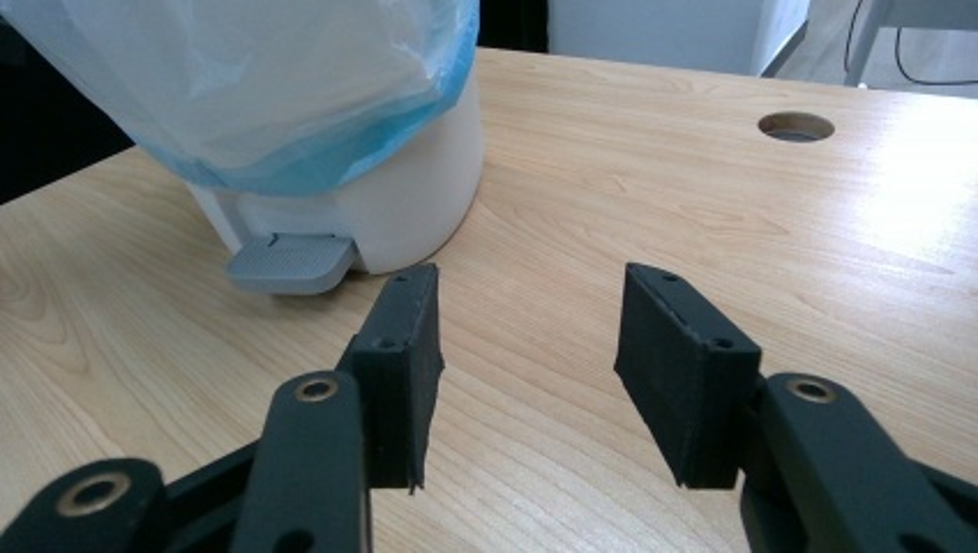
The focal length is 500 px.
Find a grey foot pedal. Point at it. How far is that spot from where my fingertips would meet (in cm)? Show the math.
Where the fingertips would meet: pixel (527, 305), depth ≈ 11.2 cm
Grey foot pedal: pixel (287, 263), depth ≈ 26.9 cm
Ahead = object depth − fingertip depth = 26.9 − 11.2 = 15.7 cm
Right of the fingertips ≈ -11.7 cm
Down from the fingertips ≈ -1.3 cm
Straight-line distance = √(ahead² + right² + down²) = √(15.7² + (-11.7)² + (-1.3)²) = 19.6 cm
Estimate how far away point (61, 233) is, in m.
0.40
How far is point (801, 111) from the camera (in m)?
0.38
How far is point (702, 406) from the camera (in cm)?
7.4
